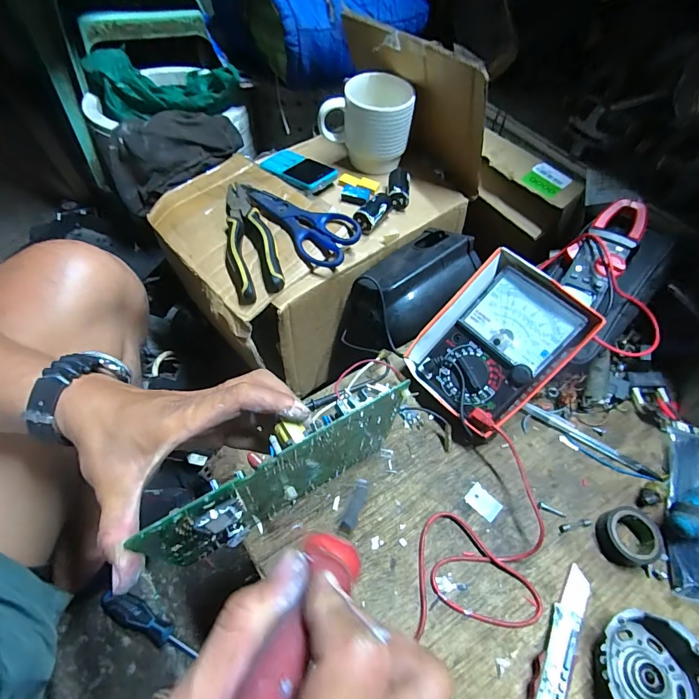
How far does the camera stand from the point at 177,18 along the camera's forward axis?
0.900 metres

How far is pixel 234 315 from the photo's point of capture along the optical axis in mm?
464

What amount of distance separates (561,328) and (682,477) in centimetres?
19.9

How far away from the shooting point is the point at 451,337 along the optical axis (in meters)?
0.434

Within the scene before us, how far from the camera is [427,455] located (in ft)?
1.356

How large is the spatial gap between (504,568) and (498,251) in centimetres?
30.6

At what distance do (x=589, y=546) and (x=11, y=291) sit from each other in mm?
573

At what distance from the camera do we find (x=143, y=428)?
10.07 inches

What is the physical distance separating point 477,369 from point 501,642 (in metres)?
0.241

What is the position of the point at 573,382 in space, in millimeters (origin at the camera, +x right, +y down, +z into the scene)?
(260, 39, 460)

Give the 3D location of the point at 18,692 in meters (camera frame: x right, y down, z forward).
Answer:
(-0.293, 0.305, 0.345)

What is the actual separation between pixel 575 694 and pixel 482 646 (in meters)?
0.075

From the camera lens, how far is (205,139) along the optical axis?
0.681m

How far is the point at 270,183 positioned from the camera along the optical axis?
1.876 feet

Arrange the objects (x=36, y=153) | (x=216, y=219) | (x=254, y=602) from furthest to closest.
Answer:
(x=36, y=153) > (x=216, y=219) > (x=254, y=602)

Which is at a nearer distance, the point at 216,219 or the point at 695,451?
the point at 695,451

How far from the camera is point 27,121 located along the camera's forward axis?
118.3cm

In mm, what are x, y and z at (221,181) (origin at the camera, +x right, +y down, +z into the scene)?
(-183, -240, 587)

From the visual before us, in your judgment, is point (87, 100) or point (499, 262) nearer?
point (499, 262)

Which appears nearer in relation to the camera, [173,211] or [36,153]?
[173,211]

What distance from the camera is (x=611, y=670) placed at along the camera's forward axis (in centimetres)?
29.3

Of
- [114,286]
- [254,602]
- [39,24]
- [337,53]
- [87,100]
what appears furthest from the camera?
[39,24]

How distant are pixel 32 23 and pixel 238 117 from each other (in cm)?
46.8
